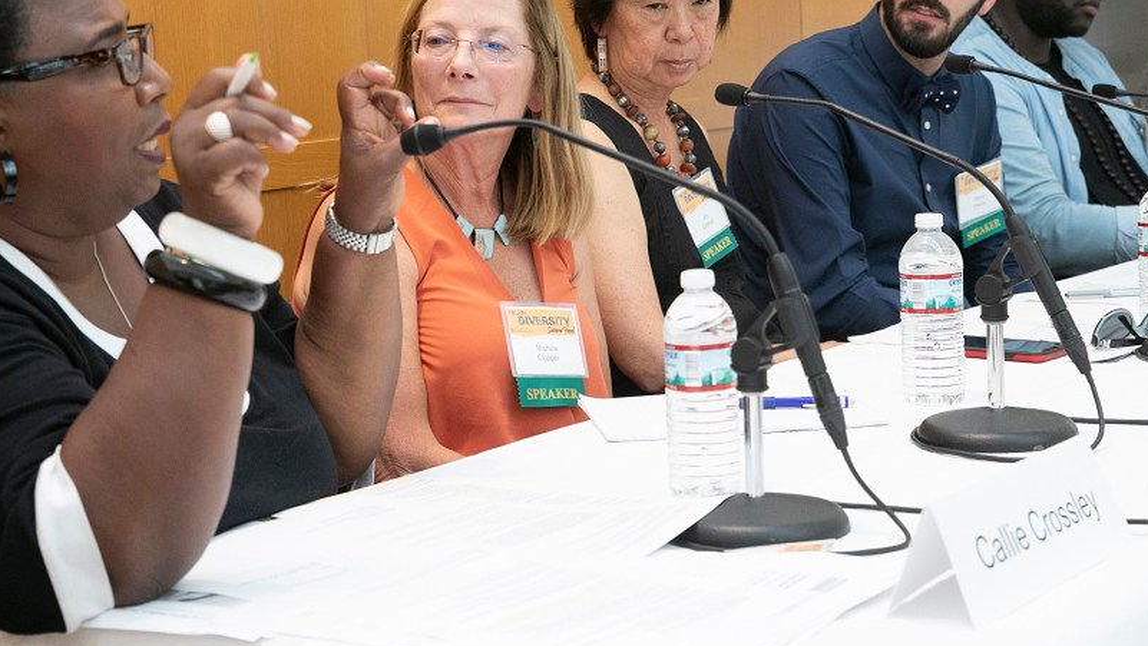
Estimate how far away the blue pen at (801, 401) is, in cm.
187.2
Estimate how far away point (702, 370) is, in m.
1.501
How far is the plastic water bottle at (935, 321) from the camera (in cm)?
192.9
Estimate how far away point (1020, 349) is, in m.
2.143
